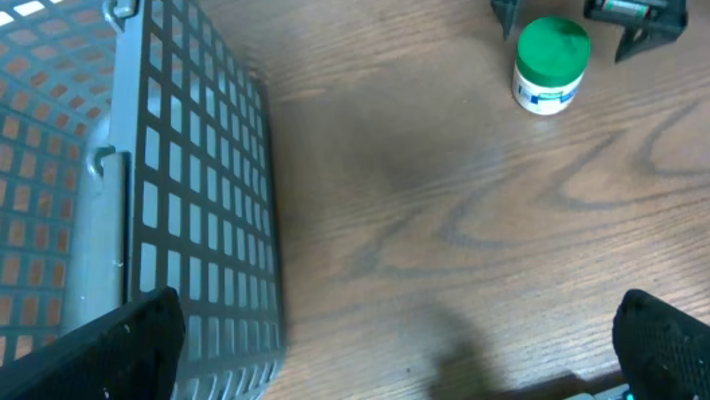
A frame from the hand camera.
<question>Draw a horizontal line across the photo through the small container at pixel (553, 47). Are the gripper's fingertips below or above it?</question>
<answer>below</answer>
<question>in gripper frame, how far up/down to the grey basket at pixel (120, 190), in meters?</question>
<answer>down: 0.031</answer>
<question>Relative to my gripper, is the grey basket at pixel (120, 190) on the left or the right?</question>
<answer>left</answer>
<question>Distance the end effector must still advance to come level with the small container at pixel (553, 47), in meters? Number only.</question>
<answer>0.333</answer>
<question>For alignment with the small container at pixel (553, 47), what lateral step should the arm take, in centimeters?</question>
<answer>right: 14.0</answer>
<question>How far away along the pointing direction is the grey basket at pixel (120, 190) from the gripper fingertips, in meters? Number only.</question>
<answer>0.105</answer>
